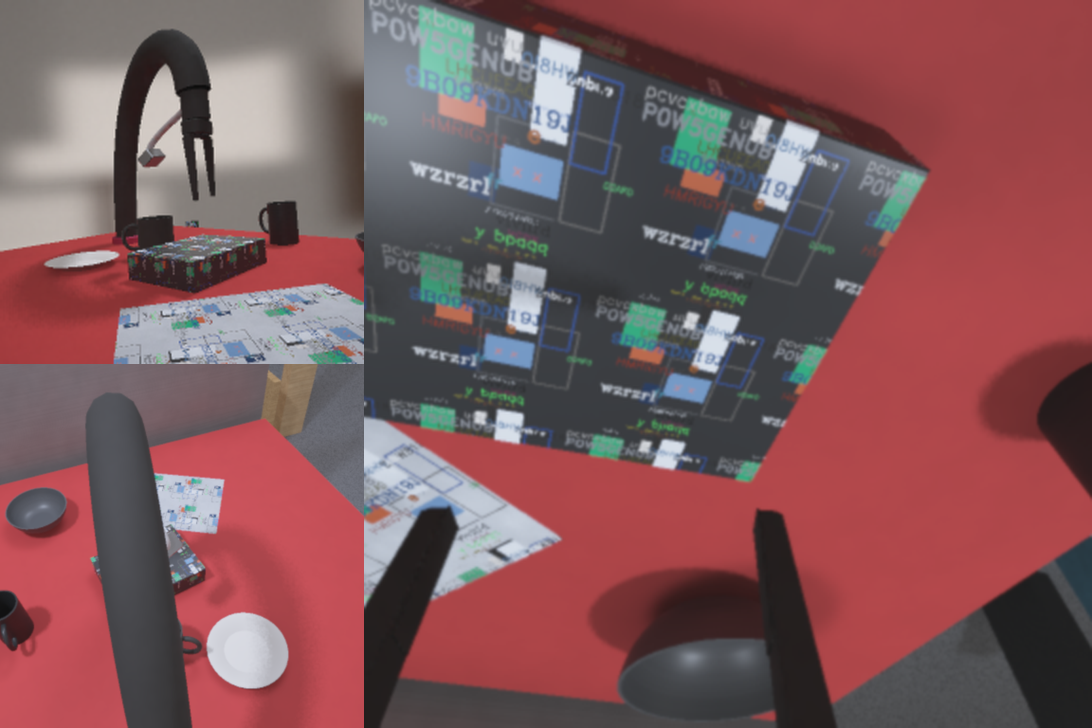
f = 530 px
A straight line from the box at (538, 227) to the bowl at (701, 668) would be 16.5 inches long.
Between the box at (538, 227) and the spot at (908, 636), the one closer to the camera is the box at (538, 227).
Between the spot at (435, 285) and the bowl at (701, 668), the one lying at greater depth is the bowl at (701, 668).
Between the spot at (527, 99) and the spot at (493, 605), the one more in the foreground is the spot at (527, 99).
